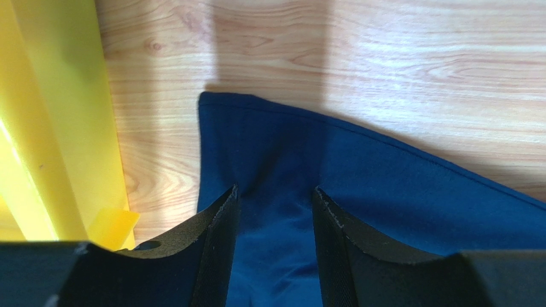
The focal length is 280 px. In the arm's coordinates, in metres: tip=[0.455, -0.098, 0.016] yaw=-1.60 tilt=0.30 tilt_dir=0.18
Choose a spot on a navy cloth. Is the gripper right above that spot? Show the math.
Navy cloth: pixel (358, 186)
Spot straight below the gripper: (275, 191)
Gap right in the image ≈ 0.043 m
Gap up in the image ≈ 0.007 m
Image right, in the arm's axes = (cos(yaw), sin(yaw)) = (cos(-1.60), sin(-1.60)) = (-0.029, -1.000)
Image up, in the arm's axes = (-sin(yaw), cos(yaw)) = (1.000, -0.029)
Move = gap right × image right + gap up × image up = 0.043 × (-0.029, -1.000) + 0.007 × (1.000, -0.029) = (0.006, -0.043) m
New position = tip + move = (0.455, -0.098) + (0.006, -0.043) = (0.461, -0.141) m
Distance to move = √(0.006² + (-0.043)²) = 0.043 m
Lined up (within 0.02 m)? 0.043 ≥ 0.02, so no
